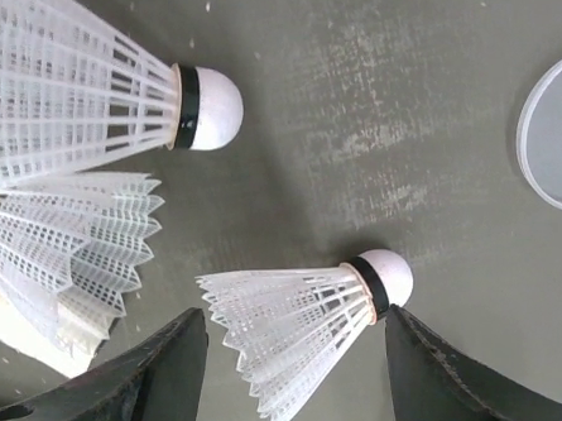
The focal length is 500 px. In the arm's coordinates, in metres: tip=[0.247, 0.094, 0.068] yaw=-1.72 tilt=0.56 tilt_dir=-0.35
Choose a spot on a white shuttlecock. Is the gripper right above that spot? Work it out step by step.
White shuttlecock: pixel (293, 321)
Where the gripper would land: (287, 276)
Gap right in the picture ≈ 0.001 m
Gap up in the picture ≈ -0.015 m
Picture right, in the arm's axes = (cos(yaw), sin(yaw)) = (cos(-1.72), sin(-1.72)) = (-0.149, -0.989)
Picture up, in the arm's axes = (-sin(yaw), cos(yaw)) = (0.989, -0.149)
Move = gap right · picture right + gap up · picture up = 0.001 · (-0.149, -0.989) + (-0.015) · (0.989, -0.149) = (-0.015, 0.001) m
Goal = tip + move = (0.247, 0.094) + (-0.015, 0.001) = (0.232, 0.095) m
Distance to move = √((-0.015)² + 0.001²) = 0.015 m
Lined up (within 0.02 m)? 0.015 < 0.02, so yes
